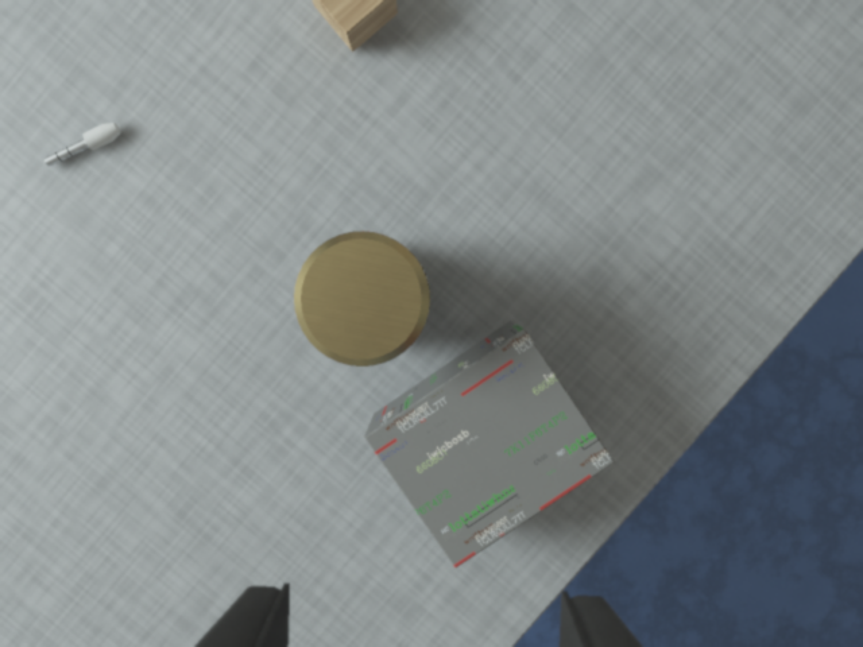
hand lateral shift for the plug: Left: 21 cm.
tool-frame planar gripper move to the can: Left: 3 cm; up: 3 cm.
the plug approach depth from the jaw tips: 37 cm.
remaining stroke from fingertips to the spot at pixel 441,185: 38 cm.
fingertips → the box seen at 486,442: 31 cm.
